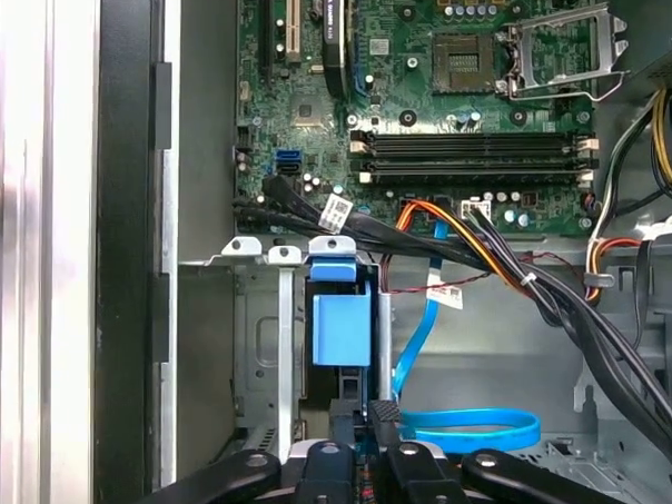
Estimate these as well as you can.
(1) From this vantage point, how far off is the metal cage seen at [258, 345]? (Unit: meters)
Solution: Maybe 0.319 m.
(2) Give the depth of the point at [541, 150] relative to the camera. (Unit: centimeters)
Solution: Depth: 29.1 cm.
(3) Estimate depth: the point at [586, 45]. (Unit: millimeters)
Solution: Depth: 295 mm.
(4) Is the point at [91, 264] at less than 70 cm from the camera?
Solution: Yep
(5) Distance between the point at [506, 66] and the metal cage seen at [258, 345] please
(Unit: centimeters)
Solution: 26.1 cm or so.
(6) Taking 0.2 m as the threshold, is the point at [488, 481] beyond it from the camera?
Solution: Nope
